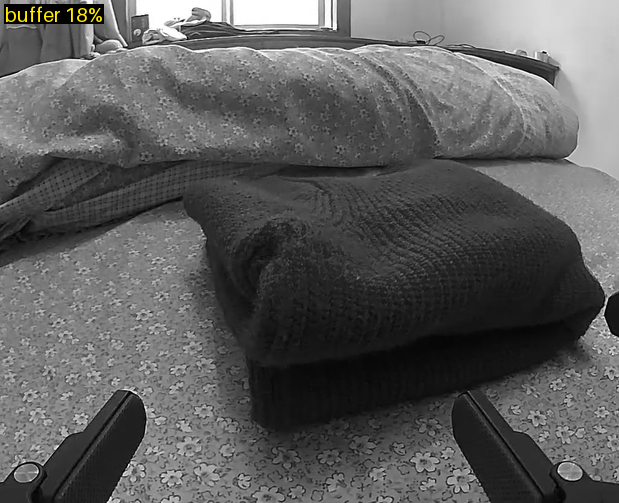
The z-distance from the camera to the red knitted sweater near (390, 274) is 135 mm.
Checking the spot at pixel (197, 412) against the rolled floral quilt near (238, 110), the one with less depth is the spot at pixel (197, 412).
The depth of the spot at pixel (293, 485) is 133 mm.
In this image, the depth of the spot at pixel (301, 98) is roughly 394 mm.
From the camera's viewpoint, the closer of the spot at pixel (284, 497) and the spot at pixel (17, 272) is the spot at pixel (284, 497).
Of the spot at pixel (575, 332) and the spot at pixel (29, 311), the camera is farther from the spot at pixel (29, 311).
